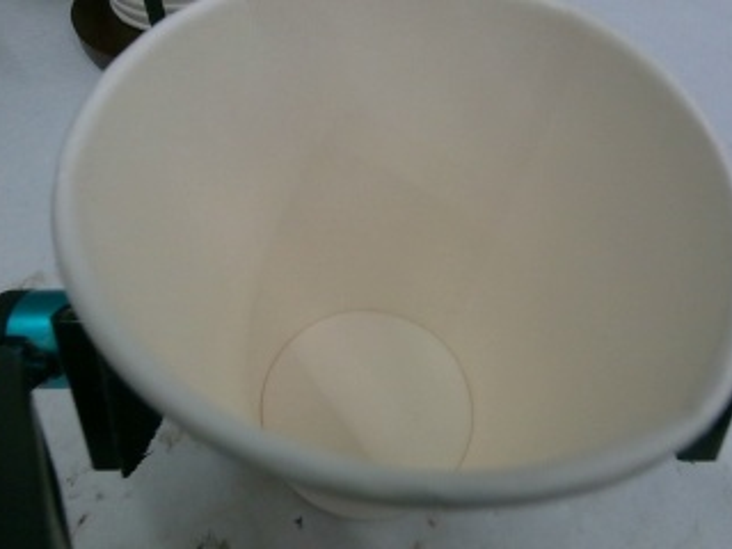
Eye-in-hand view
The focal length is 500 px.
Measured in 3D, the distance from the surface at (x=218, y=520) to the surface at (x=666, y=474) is 10.7 cm.
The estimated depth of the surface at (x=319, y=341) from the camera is 11.8 cm.
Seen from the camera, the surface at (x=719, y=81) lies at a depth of 21.7 cm.
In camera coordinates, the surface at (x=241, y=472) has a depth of 11.8 cm.
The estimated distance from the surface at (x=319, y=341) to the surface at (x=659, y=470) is 8.8 cm.
